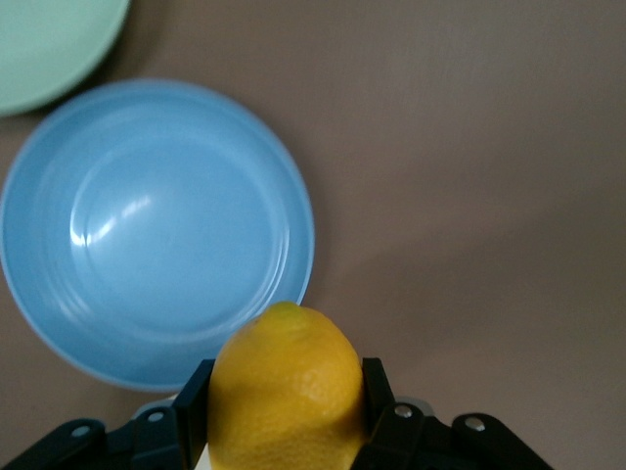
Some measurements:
### Tell me which of the spot at column 445, row 243 and the spot at column 26, row 313 sits nearer to the lens.
The spot at column 26, row 313.

### What's the depth to the spot at column 569, row 171? No need to be exact.
27 cm.

### How much distance separates the camera from the spot at column 299, row 216? No need to be exact.
24 cm.

### Find the distance between the spot at column 189, row 35 and the camera. No need to be exact.
25 cm.

### What's the length of the vector from the spot at column 299, row 216 to the spot at column 569, row 171? No need to be exact.
20 cm.

### The spot at column 152, row 338 is how far from the camera? No need to be exact.
25 cm.

